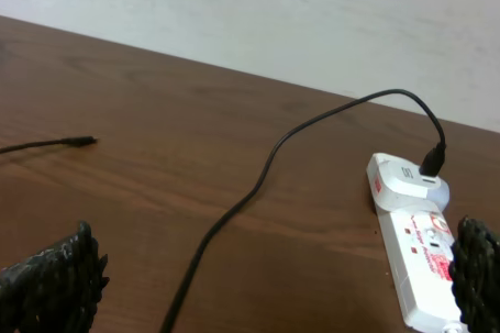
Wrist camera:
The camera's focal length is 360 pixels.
Along the gripper's pointing direction, the white plug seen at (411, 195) lies ahead of the fingertips by 213 millimetres.
Seen from the wrist camera, the white plug is offset from the fingertips by 133 millimetres right.
